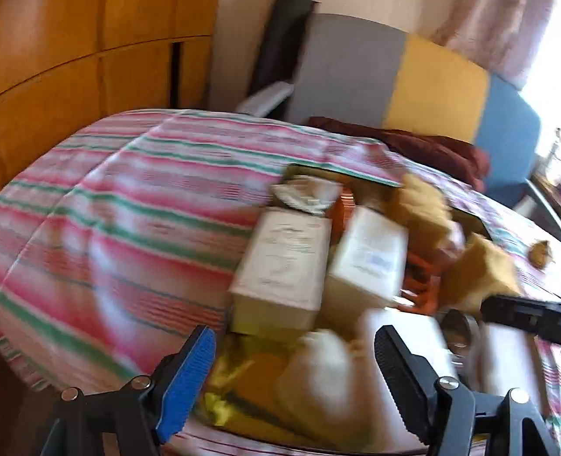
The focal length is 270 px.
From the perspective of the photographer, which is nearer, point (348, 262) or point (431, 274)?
point (348, 262)

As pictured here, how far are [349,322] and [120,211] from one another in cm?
27.2

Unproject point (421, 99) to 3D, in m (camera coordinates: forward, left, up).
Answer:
(0.842, -0.528, 0.507)

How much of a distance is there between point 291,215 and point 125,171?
273mm

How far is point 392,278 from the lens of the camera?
0.596 ft

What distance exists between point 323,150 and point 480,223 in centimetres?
28.1

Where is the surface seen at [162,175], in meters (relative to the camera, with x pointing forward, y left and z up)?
(0.342, 0.163, 0.075)

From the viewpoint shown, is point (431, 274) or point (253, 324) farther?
point (431, 274)

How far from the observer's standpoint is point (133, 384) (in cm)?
6.5

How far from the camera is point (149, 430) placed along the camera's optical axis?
0.159 ft

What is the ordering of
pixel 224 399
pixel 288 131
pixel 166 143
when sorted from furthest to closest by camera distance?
pixel 288 131 → pixel 166 143 → pixel 224 399

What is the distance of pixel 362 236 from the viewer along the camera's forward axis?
21.0cm

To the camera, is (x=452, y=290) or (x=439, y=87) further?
(x=439, y=87)

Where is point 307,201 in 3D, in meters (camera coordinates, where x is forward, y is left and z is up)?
(0.229, -0.023, 0.023)

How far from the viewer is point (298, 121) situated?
101.8 cm

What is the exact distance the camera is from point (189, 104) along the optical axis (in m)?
1.118

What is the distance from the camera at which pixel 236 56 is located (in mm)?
1145

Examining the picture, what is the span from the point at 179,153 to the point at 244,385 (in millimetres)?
352

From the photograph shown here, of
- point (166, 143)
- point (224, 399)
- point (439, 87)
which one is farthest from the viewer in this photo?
point (439, 87)

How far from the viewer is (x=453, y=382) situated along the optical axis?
0.061m

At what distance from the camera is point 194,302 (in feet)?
0.688

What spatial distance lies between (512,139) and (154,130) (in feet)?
4.198

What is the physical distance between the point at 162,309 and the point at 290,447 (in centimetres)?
14.5
